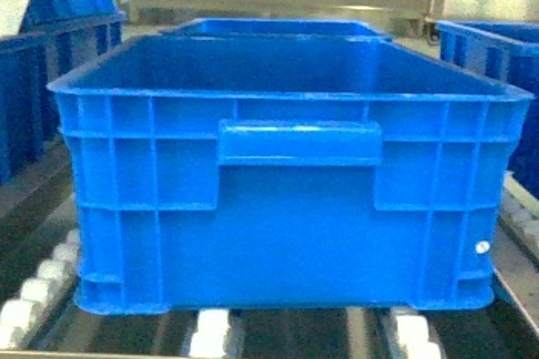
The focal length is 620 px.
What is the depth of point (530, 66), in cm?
71.3
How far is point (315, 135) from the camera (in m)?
0.39
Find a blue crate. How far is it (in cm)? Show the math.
Location: (335, 183)
Edges: (74, 175), (504, 169)
Size in the image = sqrt((504 - 74)^2 + (175 - 169)^2) = 430 px
True size: about 28.2 cm
Distance from the camera = focal length * true size / size in the image = 620 * 28.2 / 430 = 40.7 cm
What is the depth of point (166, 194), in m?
0.41
